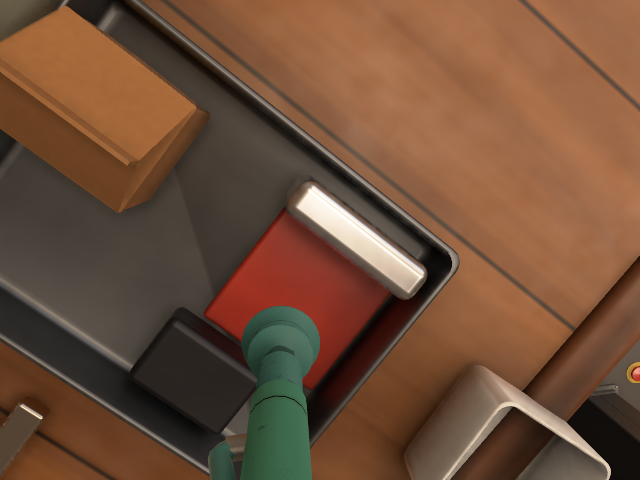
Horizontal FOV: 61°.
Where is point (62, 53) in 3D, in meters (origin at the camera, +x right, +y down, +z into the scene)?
(-0.119, -0.086, 0.249)

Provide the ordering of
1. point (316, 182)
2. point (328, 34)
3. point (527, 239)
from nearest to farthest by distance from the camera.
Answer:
point (316, 182), point (328, 34), point (527, 239)

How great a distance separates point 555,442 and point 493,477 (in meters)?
0.051

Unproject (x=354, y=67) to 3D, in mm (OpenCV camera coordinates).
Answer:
(22, -109, 340)

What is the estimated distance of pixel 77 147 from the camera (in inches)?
9.99

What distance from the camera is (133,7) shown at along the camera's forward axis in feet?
0.968

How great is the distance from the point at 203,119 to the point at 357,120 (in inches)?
3.82

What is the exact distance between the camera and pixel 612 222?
1.208 feet

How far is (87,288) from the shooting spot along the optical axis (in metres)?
0.349

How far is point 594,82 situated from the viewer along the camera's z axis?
351mm

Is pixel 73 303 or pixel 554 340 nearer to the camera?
pixel 73 303

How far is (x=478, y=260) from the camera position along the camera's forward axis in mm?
367

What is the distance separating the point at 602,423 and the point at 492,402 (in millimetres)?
863

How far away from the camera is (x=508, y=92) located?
34.9 cm

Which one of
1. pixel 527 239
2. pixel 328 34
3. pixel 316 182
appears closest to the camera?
pixel 316 182

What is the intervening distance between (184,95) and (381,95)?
0.124 metres

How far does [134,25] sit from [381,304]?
231mm

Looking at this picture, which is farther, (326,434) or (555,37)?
(326,434)

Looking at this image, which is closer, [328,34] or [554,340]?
[328,34]

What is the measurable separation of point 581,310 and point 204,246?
0.864ft

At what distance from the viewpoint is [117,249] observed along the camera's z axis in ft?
1.133

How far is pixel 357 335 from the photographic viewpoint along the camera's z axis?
1.197 feet

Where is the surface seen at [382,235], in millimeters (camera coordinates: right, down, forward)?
(34, -2, 297)
